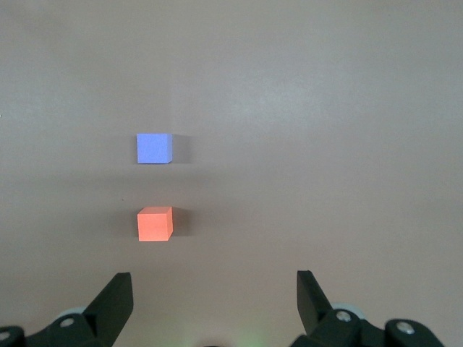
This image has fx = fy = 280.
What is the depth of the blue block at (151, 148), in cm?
56.0
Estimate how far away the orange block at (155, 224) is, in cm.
60.9
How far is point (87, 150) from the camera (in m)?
0.63
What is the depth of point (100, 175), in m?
0.64
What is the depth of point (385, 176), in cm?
65.0
